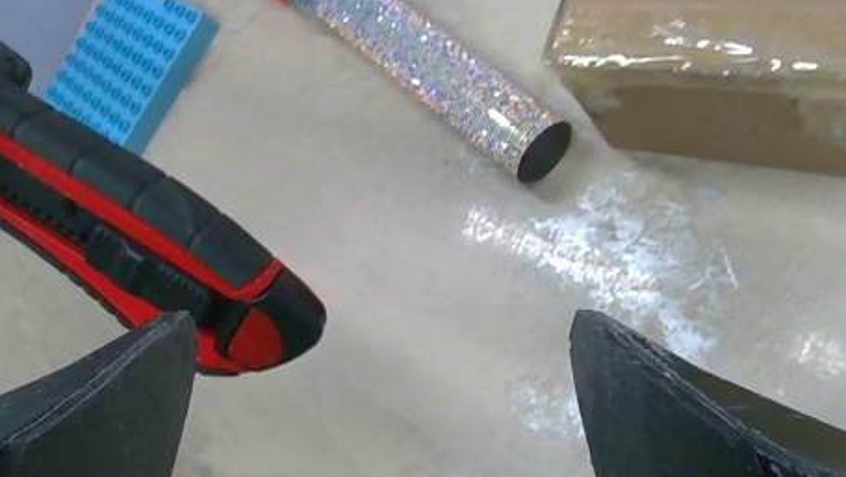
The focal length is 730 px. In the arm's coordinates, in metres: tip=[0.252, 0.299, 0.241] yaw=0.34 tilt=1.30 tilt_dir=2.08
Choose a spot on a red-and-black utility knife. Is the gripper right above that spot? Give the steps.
Red-and-black utility knife: at (114, 221)
Going straight down, the gripper lands at: (643, 438)
Offset right in the picture ≈ -0.056 m
Offset up in the picture ≈ 0.026 m
Picture right, in the arm's axes = (cos(yaw), sin(yaw)) = (cos(0.34), sin(0.34)) = (0.943, 0.333)
Picture up, in the arm's axes = (-sin(yaw), cos(yaw)) = (-0.333, 0.943)
Move = offset right × picture right + offset up × picture up = -0.056 × (0.943, 0.333) + 0.026 × (-0.333, 0.943) = (-0.061, 0.006) m
Goal = tip + move = (0.252, 0.299) + (-0.061, 0.006) = (0.191, 0.305) m
Length of the move = √((-0.061)² + 0.006²) = 0.061 m
Lined up (within 0.02 m)? 0.061 ≥ 0.02, so no
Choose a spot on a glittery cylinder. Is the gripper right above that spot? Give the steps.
Glittery cylinder: at (459, 86)
Going straight down, the gripper lands at: (643, 438)
Offset right in the picture ≈ -0.061 m
Offset up in the picture ≈ 0.178 m
Picture right, in the arm's axes = (cos(yaw), sin(yaw)) = (cos(0.34), sin(0.34)) = (0.943, 0.333)
Picture up, in the arm's axes = (-sin(yaw), cos(yaw)) = (-0.333, 0.943)
Move = offset right × picture right + offset up × picture up = -0.061 × (0.943, 0.333) + 0.178 × (-0.333, 0.943) = (-0.117, 0.148) m
Goal = tip + move = (0.252, 0.299) + (-0.117, 0.148) = (0.135, 0.447) m
Length of the move = √((-0.117)² + 0.148²) = 0.189 m
Lined up (within 0.02 m)? 0.189 ≥ 0.02, so no
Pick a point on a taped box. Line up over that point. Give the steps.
Taped box: at (728, 39)
Going straight down, the gripper lands at: (643, 438)
Offset right in the picture ≈ 0.069 m
Offset up in the picture ≈ 0.120 m
Picture right, in the arm's axes = (cos(yaw), sin(yaw)) = (cos(0.34), sin(0.34)) = (0.943, 0.333)
Picture up, in the arm's axes = (-sin(yaw), cos(yaw)) = (-0.333, 0.943)
Move = offset right × picture right + offset up × picture up = 0.069 × (0.943, 0.333) + 0.120 × (-0.333, 0.943) = (0.025, 0.136) m
Goal = tip + move = (0.252, 0.299) + (0.025, 0.136) = (0.277, 0.435) m
Length of the move = √(0.025² + 0.136²) = 0.138 m
Already lined up (within 0.02 m)? 0.138 ≥ 0.02, so no
